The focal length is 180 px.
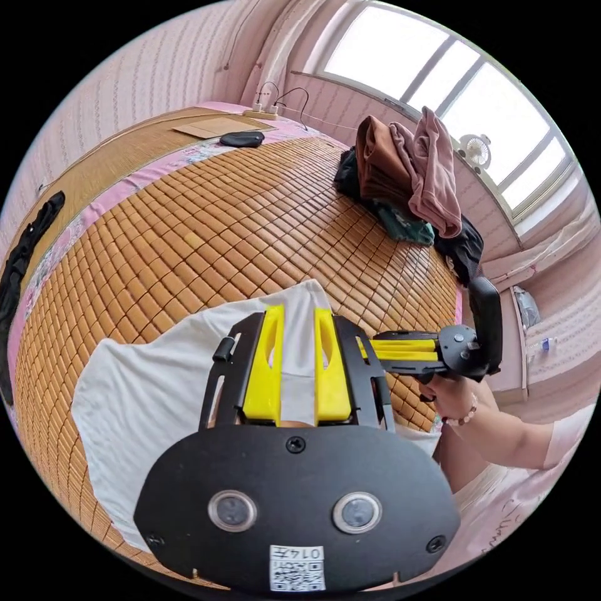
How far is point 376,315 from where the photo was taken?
0.979 ft

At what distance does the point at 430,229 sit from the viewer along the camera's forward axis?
1.344 feet

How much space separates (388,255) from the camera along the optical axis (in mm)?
376

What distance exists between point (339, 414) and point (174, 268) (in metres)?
0.277

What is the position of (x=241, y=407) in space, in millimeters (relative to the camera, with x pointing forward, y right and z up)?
(61, -24, -40)

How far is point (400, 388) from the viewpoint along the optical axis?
259mm

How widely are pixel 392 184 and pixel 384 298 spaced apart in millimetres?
254

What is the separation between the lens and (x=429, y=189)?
26.3 cm

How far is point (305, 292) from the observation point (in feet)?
0.870

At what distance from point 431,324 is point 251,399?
16.78 inches

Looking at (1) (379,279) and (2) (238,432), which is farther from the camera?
(1) (379,279)

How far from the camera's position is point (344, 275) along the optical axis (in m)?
0.311

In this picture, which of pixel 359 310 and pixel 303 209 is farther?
pixel 303 209

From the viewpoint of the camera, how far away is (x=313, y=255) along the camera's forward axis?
30.6cm

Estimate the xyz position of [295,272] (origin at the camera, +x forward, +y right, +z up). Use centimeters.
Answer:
(27.9, -1.2, 5.5)

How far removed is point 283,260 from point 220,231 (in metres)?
0.120

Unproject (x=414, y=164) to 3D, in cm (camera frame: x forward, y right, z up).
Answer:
(28.3, 26.6, 33.8)

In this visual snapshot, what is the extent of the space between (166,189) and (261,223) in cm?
24.9

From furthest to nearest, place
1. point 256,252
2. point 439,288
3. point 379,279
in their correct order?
point 439,288, point 379,279, point 256,252

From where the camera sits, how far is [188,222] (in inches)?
9.94

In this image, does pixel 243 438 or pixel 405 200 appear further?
pixel 405 200

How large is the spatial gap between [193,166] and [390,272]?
548 millimetres

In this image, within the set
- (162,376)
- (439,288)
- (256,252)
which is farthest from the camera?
(439,288)
